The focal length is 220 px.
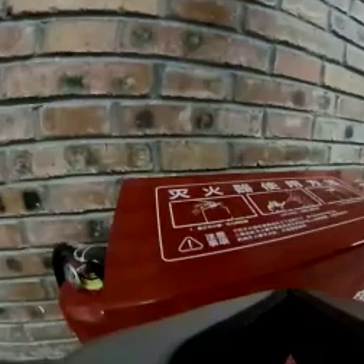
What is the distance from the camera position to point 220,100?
0.353 m

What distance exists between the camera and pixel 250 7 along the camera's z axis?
0.994ft

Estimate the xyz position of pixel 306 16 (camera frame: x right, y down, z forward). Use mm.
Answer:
(202, -325, 310)

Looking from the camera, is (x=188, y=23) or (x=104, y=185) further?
(x=104, y=185)

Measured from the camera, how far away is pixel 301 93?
36.1 cm

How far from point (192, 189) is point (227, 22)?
0.273 meters

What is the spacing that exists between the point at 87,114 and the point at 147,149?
0.340 feet

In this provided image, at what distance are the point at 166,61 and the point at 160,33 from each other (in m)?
0.042

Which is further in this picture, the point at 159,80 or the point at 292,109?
the point at 292,109

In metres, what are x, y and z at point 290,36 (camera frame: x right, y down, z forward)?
(0.173, -0.273, 0.322)

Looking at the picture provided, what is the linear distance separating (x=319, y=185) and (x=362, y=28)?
41.8 centimetres

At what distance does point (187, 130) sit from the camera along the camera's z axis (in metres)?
0.363

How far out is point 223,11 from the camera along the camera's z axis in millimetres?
303

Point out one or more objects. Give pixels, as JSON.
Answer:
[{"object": "box", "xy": [249, 231]}]

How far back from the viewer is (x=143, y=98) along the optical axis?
0.339m

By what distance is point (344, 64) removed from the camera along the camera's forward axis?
34.7 cm

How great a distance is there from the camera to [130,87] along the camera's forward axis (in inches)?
13.05

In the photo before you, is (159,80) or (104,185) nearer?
(159,80)
